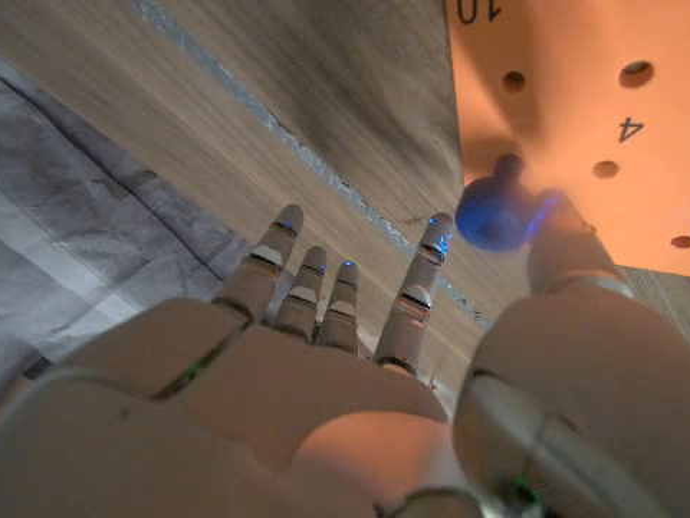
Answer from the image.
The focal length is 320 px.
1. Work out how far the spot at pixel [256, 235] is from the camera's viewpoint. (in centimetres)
Its depth is about 43 cm.
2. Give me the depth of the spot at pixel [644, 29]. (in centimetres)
Roughly 9 cm.
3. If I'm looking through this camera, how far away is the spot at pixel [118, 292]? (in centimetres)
That's 40 cm.
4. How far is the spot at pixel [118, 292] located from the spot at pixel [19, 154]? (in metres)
I'd say 0.16 m.
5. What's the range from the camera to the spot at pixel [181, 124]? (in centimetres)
I'd say 29 cm.
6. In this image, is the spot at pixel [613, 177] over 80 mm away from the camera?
Yes.
